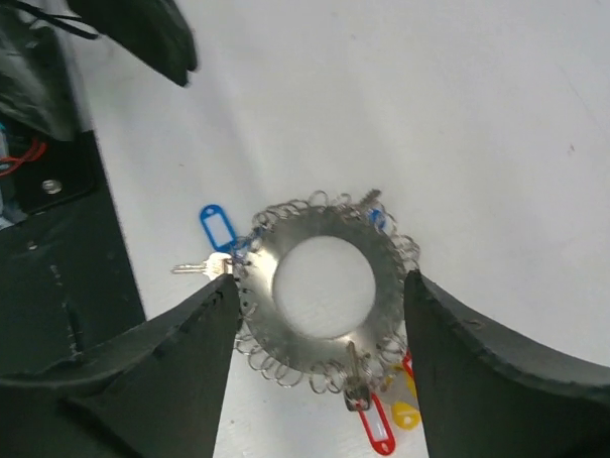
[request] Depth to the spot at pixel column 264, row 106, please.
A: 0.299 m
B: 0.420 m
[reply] B: 0.420 m
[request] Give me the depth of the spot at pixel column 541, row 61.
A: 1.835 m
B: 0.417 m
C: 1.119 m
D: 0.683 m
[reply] B: 0.417 m
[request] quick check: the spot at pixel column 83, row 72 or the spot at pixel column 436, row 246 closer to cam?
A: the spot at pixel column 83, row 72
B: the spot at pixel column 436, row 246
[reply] B: the spot at pixel column 436, row 246
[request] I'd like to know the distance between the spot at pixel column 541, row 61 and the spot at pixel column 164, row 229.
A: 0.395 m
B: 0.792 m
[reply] A: 0.395 m
